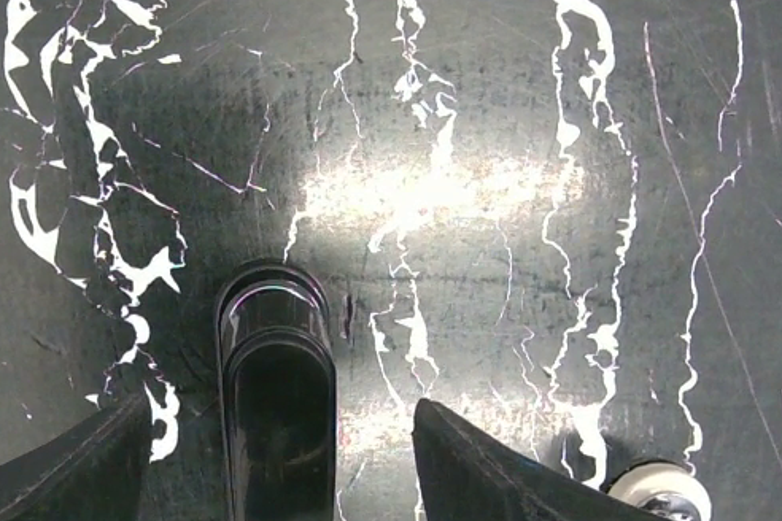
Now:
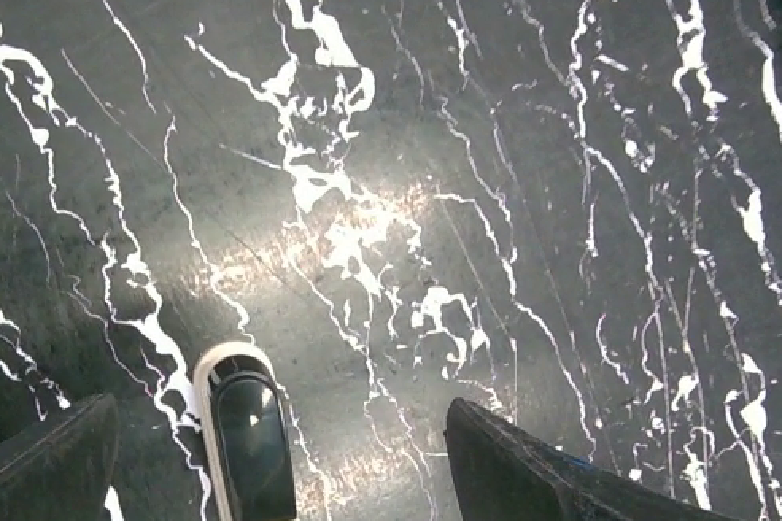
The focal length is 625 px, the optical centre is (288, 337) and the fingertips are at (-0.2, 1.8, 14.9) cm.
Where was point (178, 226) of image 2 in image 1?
[677, 307]
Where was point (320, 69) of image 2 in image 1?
out of view
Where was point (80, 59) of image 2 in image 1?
[661, 40]
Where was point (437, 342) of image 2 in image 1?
out of view
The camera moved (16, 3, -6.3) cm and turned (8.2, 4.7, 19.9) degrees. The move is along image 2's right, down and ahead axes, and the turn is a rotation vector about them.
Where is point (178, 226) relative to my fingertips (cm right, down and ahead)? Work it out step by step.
Same point in image 1: (677, 307)
Lens distortion: small
With the camera's turn undone = (677, 307) rotated by (-8.2, -4.7, -19.9) degrees = (590, 279)
Disparity in x = 590 - 178 = 412 px
Pixels from centre = 590 - 288 = 302 px
Depth = (focal length * move right - pixels from centre * move ahead) / disparity = (625 * 16 - 302 * (-6.3)) / 412 = (10000 - (-1902.6)) / 412 = 11902.6 / 412 = 28.9 cm
Right of the camera = (x - centre x) * depth / focal length = (178 - 288) * 28.9 / 625 = -5.1 cm
Down from the camera = (y - centre y) * depth / focal length = (226 - 337) * 28.9 / 625 = -5.1 cm
From the fingertips = (right, down, depth) - fingertips = (-5.1, -5.1, 28.9) - (-0.2, 1.8, 14.9) = (-4.9, -6.9, 14.0) cm
Between the fingers? no
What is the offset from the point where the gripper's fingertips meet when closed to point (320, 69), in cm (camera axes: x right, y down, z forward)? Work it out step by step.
Same point in image 1: out of view, so can't triangulate
Depth ≈ 29.4 cm
Right of the camera = (x - centre x) * depth / focal length = (320 - 288) * 29.4 / 625 = 1.5 cm
Down from the camera = (y - centre y) * depth / focal length = (69 - 337) * 29.4 / 625 = -12.6 cm
From the fingertips = (right, down, depth) - fingertips = (1.5, -12.6, 29.4) - (-0.2, 1.8, 14.9) = (1.7, -14.4, 14.5) cm
Between the fingers? no
